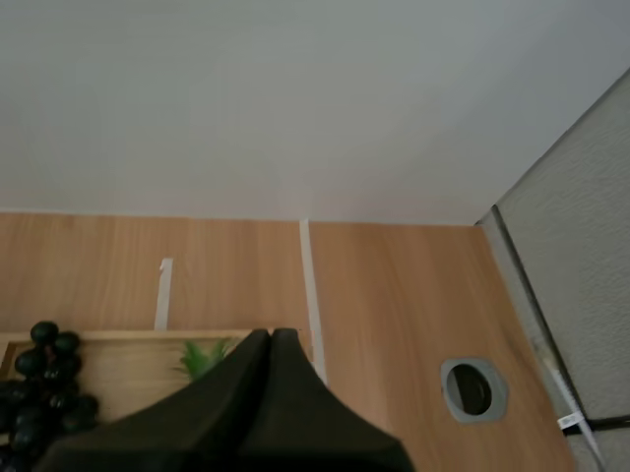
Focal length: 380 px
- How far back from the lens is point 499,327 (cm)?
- around 48.8 cm
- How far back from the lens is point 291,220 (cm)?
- around 50.9 cm
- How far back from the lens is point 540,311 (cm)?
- around 46.9 cm
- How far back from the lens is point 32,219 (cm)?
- around 43.4 cm
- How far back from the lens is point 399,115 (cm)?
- around 36.8 cm
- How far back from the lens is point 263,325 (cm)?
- around 42.6 cm
